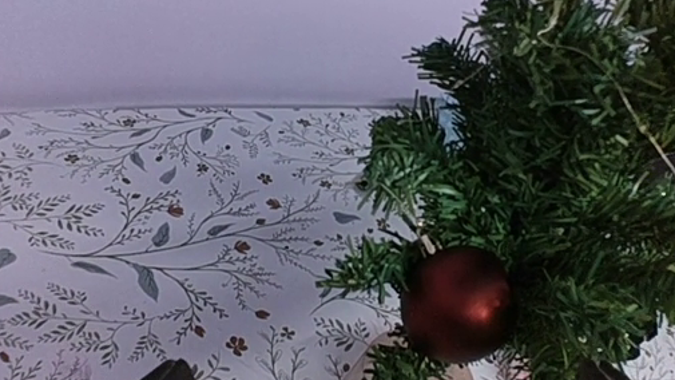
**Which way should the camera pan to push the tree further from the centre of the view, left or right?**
left

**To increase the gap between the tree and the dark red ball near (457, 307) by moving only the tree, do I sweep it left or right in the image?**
right

